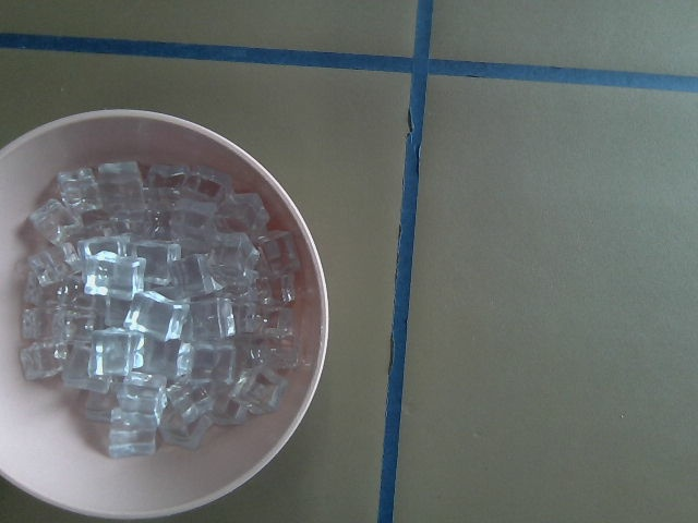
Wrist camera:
measured depth of the ice @ <112, 275> = 278 mm
the ice @ <112, 275> physical width = 32 mm
